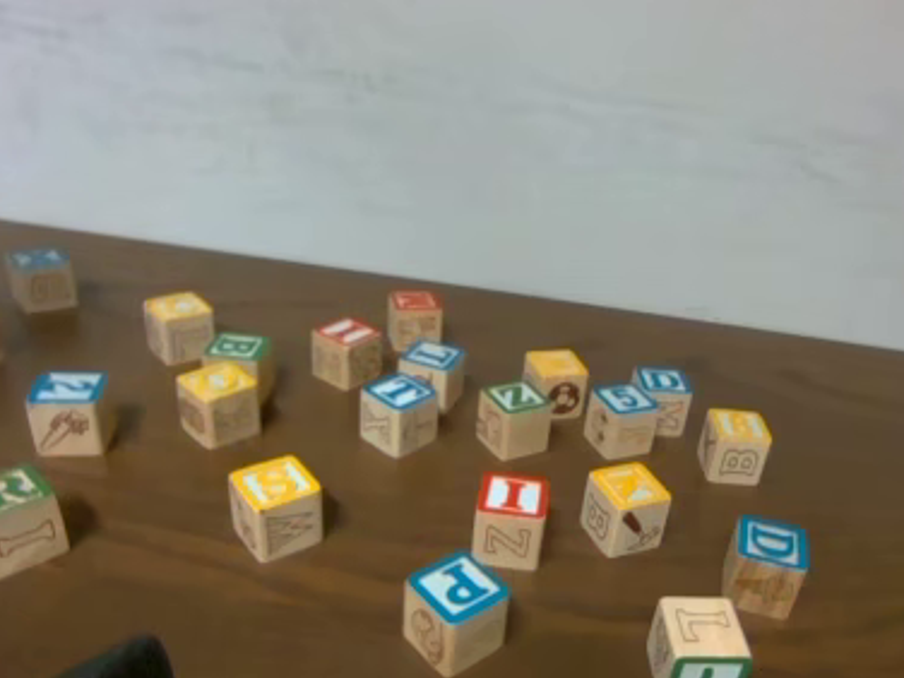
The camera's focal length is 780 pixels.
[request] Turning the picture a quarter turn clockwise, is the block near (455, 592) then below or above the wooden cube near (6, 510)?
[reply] below
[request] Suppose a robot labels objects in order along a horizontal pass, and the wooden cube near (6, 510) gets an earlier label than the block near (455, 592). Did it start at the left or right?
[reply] left
